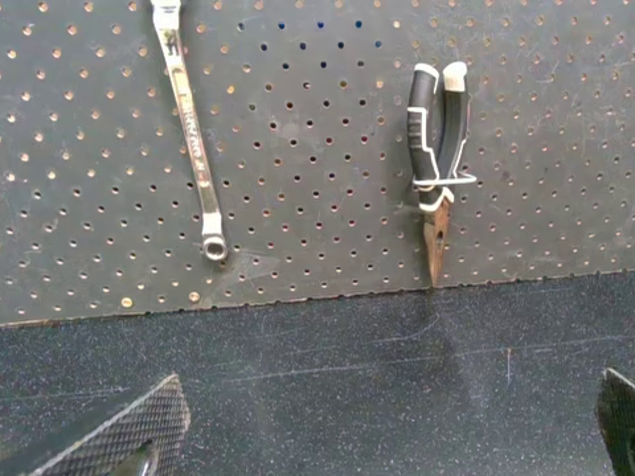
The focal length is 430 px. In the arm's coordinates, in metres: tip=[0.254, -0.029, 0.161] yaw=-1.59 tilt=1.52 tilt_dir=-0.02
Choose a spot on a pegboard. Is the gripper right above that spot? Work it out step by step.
Pegboard: pixel (630, 132)
Spot straight below the gripper: below the image
Gap right in the image ≈ 0.184 m
Gap up in the image ≈ 0.288 m
Image right, in the arm's axes = (cos(yaw), sin(yaw)) = (cos(-1.59), sin(-1.59)) = (-0.019, -1.000)
Image up, in the arm's axes = (-sin(yaw), cos(yaw)) = (1.000, -0.019)
Move = gap right × image right + gap up × image up = 0.184 × (-0.019, -1.000) + 0.288 × (1.000, -0.019) = (0.285, -0.189) m
New position = tip + move = (0.254, -0.029) + (0.285, -0.189) = (0.539, -0.218) m
Length of the move = √(0.285² + (-0.189)²) = 0.342 m
Lined up (within 0.02 m)? 0.342 ≥ 0.02, so no
